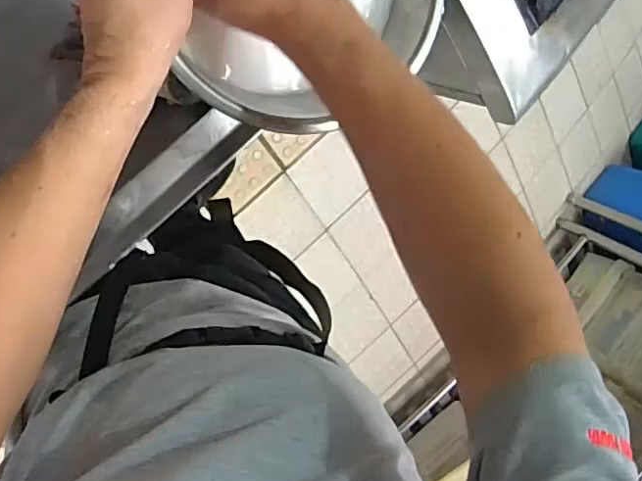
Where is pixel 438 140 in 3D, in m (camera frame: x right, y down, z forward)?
(0.068, -0.053, 0.331)

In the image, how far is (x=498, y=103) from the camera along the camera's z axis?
0.726 meters

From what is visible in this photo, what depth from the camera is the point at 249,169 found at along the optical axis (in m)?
1.521

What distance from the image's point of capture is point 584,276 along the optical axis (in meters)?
2.051

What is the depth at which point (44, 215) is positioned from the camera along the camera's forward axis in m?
0.282

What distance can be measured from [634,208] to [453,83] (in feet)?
6.454

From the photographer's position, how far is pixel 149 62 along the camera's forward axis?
0.324 metres

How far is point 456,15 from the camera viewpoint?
660 millimetres

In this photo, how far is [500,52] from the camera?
67.0 centimetres

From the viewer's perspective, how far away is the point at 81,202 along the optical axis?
0.306m

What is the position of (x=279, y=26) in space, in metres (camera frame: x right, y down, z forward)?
(-0.021, -0.133, 0.364)

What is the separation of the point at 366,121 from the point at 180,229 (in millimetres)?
1020

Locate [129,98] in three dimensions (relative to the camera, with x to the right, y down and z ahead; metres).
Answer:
(-0.105, -0.080, 0.319)

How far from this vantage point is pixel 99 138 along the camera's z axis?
0.308m

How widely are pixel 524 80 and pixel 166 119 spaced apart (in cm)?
44.3
